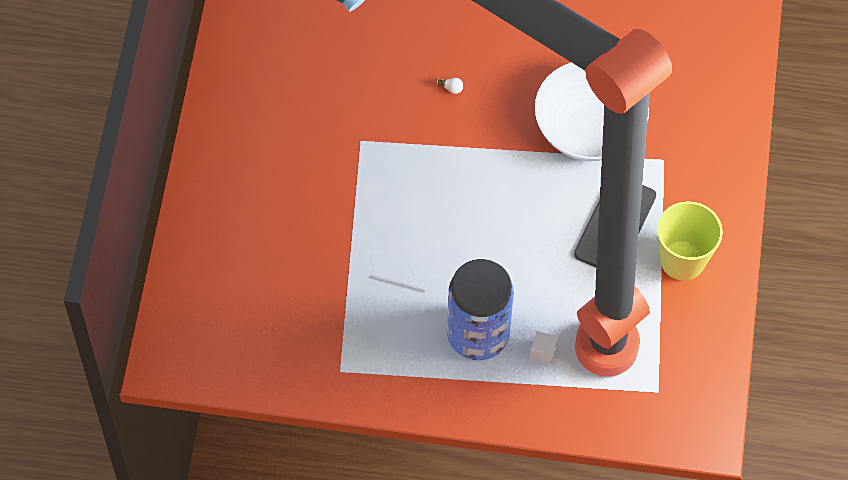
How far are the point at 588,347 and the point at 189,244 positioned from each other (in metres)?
0.577

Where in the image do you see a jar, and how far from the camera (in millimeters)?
(479, 309), 3113 millimeters

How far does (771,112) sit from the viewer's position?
3426 millimetres

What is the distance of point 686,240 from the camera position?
3.324 meters

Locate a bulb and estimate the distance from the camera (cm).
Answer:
(451, 85), 341.7 cm

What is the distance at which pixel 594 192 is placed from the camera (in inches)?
132.45

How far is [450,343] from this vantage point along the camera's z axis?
324.6 cm

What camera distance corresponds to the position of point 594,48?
8.690 ft

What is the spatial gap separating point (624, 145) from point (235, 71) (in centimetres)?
88.0

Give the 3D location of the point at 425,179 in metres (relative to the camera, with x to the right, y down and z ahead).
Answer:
(0.002, -0.086, 3.371)

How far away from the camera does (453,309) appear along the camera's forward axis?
3141 millimetres

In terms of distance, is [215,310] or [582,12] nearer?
[215,310]

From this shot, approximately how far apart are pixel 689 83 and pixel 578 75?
6.56 inches

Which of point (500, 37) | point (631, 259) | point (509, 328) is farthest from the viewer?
point (500, 37)

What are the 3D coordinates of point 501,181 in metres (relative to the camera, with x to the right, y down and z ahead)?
(0.110, -0.083, 3.371)

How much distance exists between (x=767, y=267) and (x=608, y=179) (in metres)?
1.517

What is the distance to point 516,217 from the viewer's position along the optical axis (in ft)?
10.975

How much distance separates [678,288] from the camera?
3.299 metres

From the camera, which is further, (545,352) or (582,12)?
(582,12)
